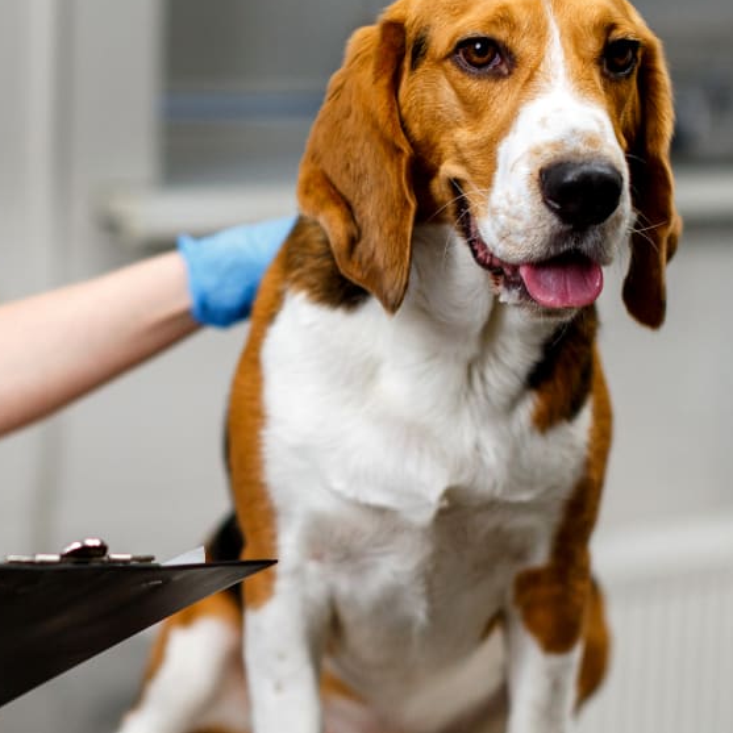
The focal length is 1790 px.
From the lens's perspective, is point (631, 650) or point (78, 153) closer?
point (78, 153)

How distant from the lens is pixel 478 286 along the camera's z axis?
1.12 m

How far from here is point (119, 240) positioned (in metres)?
2.50

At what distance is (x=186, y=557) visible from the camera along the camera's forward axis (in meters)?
0.85

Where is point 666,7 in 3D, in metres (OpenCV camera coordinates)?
(0.54, -0.65, 3.23)

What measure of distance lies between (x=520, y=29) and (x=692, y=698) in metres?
2.16

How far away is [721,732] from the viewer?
10.1 ft

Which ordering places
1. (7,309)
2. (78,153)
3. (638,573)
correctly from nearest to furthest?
(7,309) → (78,153) → (638,573)

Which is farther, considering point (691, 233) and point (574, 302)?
point (691, 233)

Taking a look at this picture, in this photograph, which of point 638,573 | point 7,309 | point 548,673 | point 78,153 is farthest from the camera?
point 638,573

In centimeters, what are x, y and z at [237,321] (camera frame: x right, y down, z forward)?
(-11, -4, 146)

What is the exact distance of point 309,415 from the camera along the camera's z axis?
45.2 inches

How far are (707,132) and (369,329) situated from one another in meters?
2.22

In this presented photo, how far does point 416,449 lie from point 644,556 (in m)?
1.89

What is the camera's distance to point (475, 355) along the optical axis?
1.14 meters

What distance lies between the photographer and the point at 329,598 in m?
1.21

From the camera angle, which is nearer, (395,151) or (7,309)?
(395,151)

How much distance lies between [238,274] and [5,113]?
3.54 feet

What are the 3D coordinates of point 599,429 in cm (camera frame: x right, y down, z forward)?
(15, 4, 119)

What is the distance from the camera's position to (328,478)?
115 centimetres

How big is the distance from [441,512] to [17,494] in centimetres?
148

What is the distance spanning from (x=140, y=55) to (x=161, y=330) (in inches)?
44.1

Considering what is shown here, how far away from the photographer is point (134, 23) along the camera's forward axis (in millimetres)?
2473
